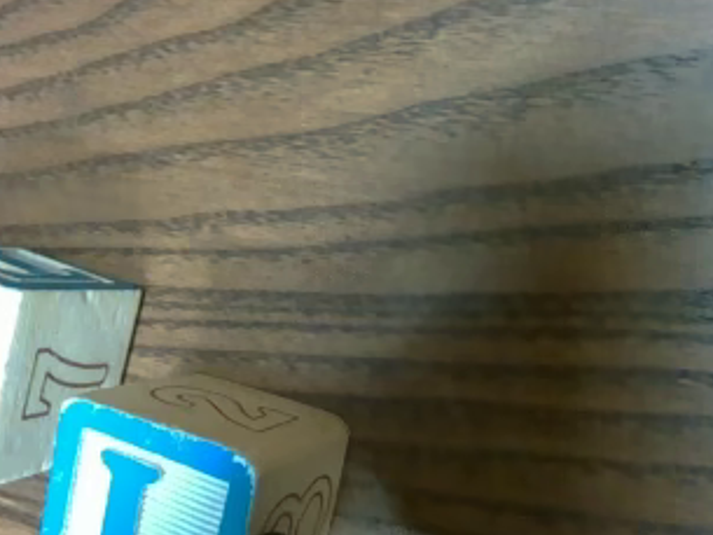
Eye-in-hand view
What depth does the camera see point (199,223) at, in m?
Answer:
Approx. 0.128m
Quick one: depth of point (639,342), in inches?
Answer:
Approx. 4.0in
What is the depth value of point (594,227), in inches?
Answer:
Approx. 4.1in
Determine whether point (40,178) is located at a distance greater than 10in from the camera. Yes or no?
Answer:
No
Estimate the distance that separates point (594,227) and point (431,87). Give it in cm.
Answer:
Approx. 3.2cm
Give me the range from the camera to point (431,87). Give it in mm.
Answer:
Approx. 114mm
